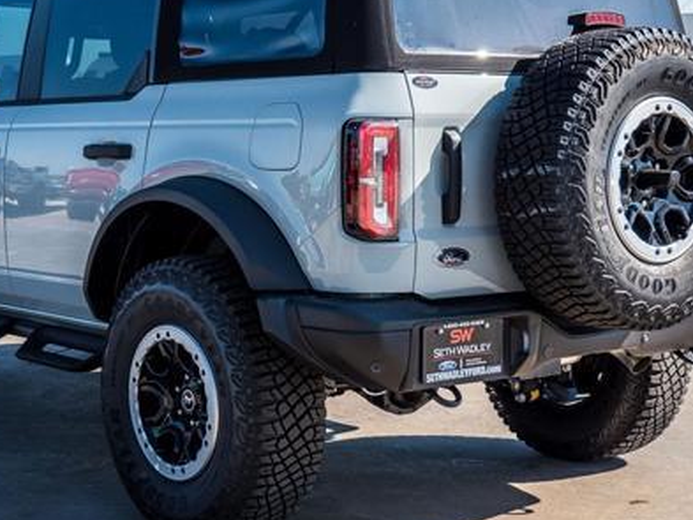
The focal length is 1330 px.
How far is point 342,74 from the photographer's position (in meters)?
3.99

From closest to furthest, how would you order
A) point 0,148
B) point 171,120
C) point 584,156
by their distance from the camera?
point 584,156, point 171,120, point 0,148

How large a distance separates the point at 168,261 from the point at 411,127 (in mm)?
995

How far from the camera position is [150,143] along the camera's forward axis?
15.0 ft

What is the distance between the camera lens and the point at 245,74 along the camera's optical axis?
4.34m

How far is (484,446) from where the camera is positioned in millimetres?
5760

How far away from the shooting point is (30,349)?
203 inches

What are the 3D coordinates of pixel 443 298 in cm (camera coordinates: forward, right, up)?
(406, 29, -12)

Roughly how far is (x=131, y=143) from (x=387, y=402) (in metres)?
1.29

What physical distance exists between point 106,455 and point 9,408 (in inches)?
42.0

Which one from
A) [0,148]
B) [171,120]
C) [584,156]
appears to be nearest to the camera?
[584,156]

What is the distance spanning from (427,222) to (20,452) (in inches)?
94.4

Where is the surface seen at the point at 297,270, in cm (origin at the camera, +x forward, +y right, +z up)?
(403, -15, -3)

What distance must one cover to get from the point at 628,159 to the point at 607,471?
1788 mm

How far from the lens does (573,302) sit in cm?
395

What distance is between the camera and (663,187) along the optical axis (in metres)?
4.10

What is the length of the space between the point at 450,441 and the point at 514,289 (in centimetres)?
180

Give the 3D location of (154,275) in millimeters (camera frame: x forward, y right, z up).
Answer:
(4369, -635, -53)

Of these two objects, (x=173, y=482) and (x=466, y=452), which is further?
(x=466, y=452)

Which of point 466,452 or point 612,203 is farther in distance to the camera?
point 466,452

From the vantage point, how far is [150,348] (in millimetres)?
4421

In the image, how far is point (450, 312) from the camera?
399 centimetres
